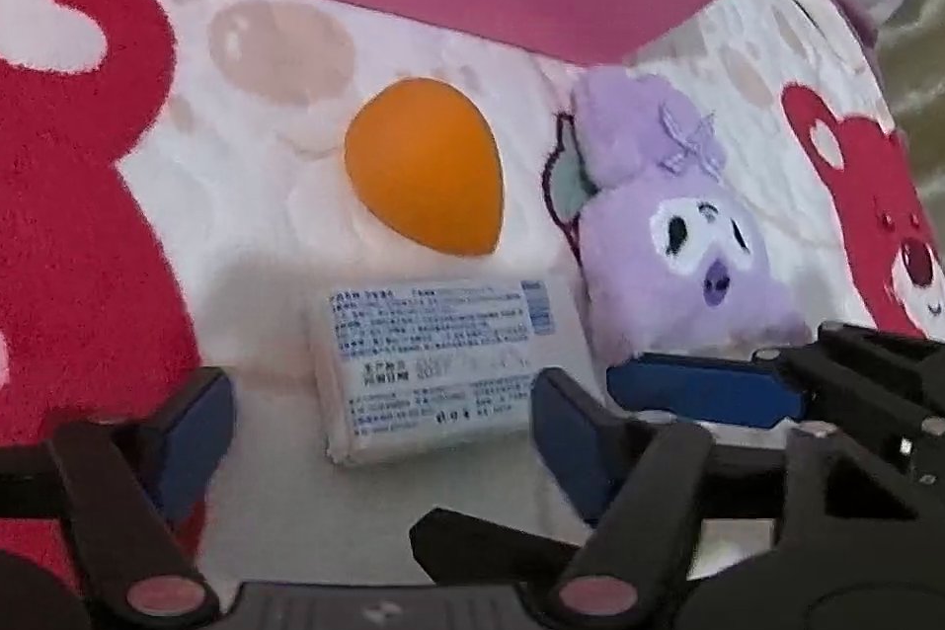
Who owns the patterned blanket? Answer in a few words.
Can't tell from the photo.
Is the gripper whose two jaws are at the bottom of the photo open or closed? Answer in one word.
Open
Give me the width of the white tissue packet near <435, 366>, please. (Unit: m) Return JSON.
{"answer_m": 0.041}
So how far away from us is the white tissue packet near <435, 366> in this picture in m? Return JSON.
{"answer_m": 0.171}
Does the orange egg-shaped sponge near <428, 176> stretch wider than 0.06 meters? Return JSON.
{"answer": false}
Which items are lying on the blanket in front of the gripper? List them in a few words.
Orange egg-shaped sponge, white packet with blue print, purple plush toy
